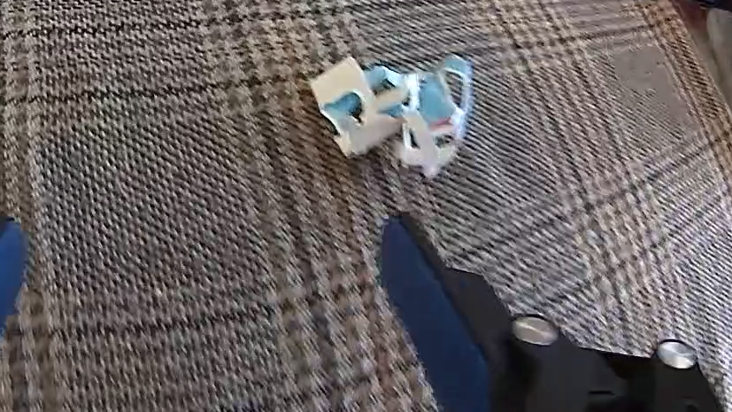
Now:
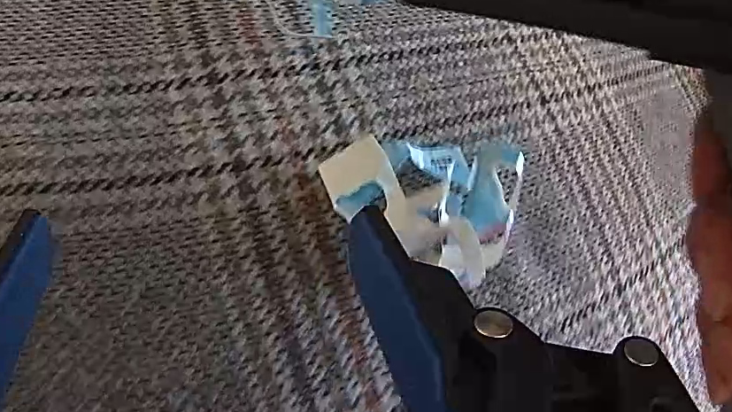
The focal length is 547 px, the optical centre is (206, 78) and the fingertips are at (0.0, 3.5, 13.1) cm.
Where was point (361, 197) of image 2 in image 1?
[343, 105]
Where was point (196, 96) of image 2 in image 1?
[221, 31]
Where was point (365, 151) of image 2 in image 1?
[347, 68]
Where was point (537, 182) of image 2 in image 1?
[507, 110]
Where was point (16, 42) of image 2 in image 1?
out of view
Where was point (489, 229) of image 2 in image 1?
[438, 120]
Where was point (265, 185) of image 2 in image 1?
[274, 97]
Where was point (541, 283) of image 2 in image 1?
[509, 191]
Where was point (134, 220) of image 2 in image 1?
[170, 118]
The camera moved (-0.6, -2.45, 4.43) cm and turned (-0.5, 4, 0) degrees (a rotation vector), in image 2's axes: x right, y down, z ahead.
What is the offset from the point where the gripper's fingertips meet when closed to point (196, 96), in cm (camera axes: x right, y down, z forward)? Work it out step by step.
In image 1: (221, 31)
Lens distortion: small
With the camera's turn undone = (221, 31) rotated by (0.5, -4, 0) degrees = (183, 26)
Shift in y = 26 - 96 = -70 px
Pixels from centre = 26 - 78 = -52 px
Depth = (focal length * move down - pixels from centre * move ahead) / shift = (547 * (-2.45) - (-52) * 4.43) / (-70) = (-1340.15 - (-230.36)) / (-70) = -1109.79 / (-70) = 15.9 cm
Right of the camera = (x - centre x) * depth / focal length = (196 - 206) * 15.9 / 547 = -0.3 cm
Down from the camera = (y - centre y) * depth / focal length = (96 - 78) * 15.9 / 547 = 0.5 cm
From the fingertips = (right, down, depth) - fingertips = (-0.3, 0.5, 15.9) - (0.0, 3.5, 13.1) = (-0.3, -3.0, 2.8) cm
Between the fingers? no
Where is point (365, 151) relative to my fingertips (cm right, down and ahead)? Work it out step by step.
In image 1: (347, 68)
Lens distortion: small
With the camera's turn undone = (347, 68) rotated by (0.5, -4, 0) degrees = (307, 63)
Shift in y = 63 - 151 = -88 px
Pixels from centre = 63 - 78 = -15 px
Depth = (focal length * move down - pixels from centre * move ahead) / shift = (547 * (-2.45) - (-15) * 4.43) / (-88) = (-1340.15 - (-66.45)) / (-88) = -1273.7 / (-88) = 14.5 cm
Right of the camera = (x - centre x) * depth / focal length = (365 - 206) * 14.5 / 547 = 4.2 cm
Down from the camera = (y - centre y) * depth / focal length = (151 - 78) * 14.5 / 547 = 1.9 cm
From the fingertips = (right, down, depth) - fingertips = (4.2, 1.9, 14.5) - (0.0, 3.5, 13.1) = (4.2, -1.6, 1.4) cm
Between the fingers? no
